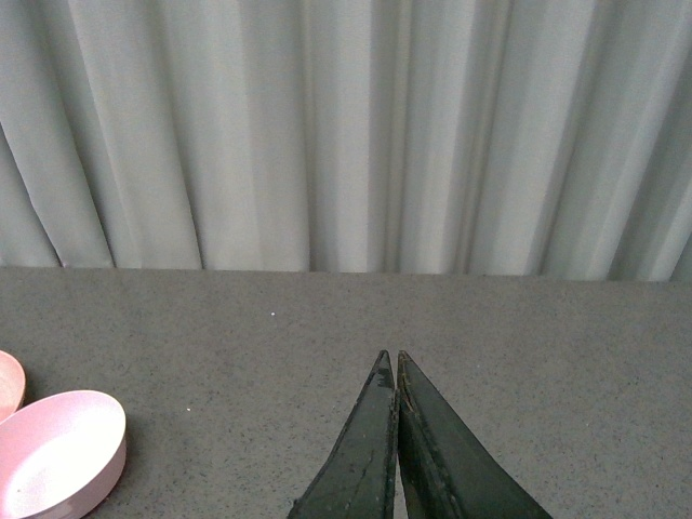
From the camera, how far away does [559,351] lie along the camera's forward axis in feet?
1.744

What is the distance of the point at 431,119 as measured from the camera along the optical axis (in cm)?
59.5

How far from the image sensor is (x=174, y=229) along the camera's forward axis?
65.3 cm

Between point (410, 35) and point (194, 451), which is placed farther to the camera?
point (410, 35)

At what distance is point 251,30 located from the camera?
508 mm

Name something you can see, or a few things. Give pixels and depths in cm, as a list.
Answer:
- bowl [60,452]: 40.1 cm

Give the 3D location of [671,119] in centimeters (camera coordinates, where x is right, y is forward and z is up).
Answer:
(43.8, 57.4, 19.6)

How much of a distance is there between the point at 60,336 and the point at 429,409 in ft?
2.015

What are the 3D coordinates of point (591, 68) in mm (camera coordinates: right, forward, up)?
(323, 561, 258)

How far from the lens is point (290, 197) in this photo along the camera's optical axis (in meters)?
0.636

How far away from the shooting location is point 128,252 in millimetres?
684

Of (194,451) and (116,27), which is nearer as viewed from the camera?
(194,451)

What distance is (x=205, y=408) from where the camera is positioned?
454 millimetres

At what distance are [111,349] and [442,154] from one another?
1.665ft

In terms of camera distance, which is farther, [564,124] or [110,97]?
[564,124]

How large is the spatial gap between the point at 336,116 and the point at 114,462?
1.537 ft

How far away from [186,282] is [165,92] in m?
0.272

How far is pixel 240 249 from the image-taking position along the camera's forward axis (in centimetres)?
68.4
